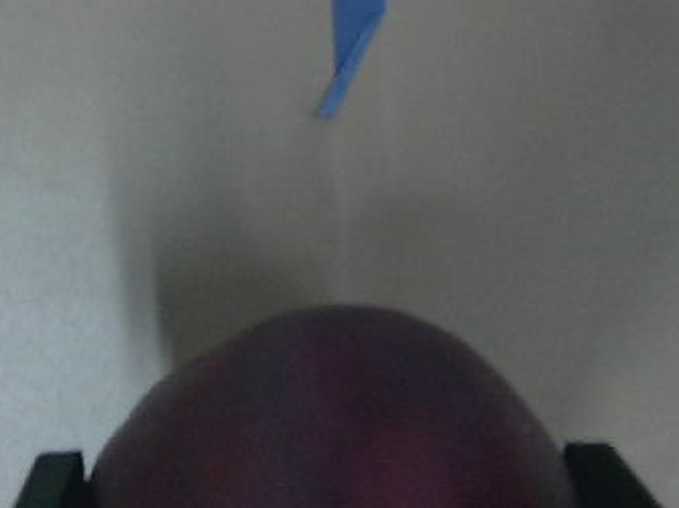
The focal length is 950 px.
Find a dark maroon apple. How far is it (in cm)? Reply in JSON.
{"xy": [338, 472], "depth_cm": 12.0}
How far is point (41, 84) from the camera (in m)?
0.177
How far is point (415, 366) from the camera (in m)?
0.134
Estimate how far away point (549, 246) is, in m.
0.178
